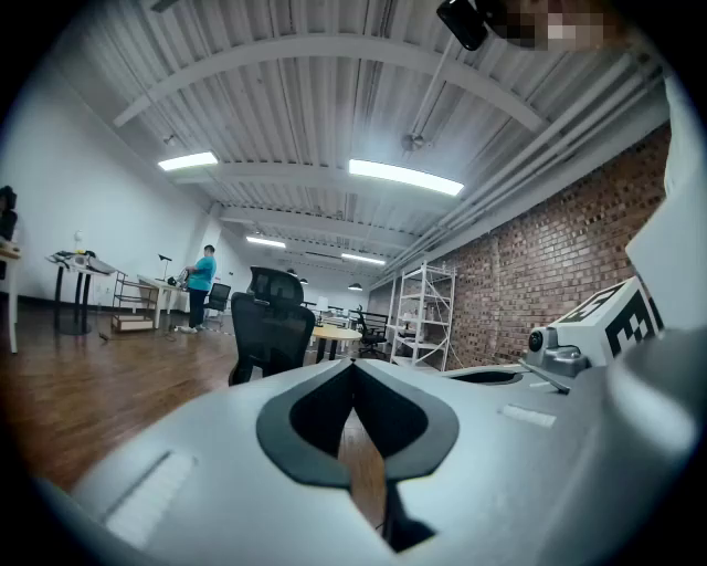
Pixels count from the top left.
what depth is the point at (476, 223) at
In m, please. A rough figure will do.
2.31m.

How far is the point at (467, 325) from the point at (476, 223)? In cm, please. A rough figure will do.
165cm.

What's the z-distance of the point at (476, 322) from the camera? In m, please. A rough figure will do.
2.04m.

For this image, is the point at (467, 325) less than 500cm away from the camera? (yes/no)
Yes.

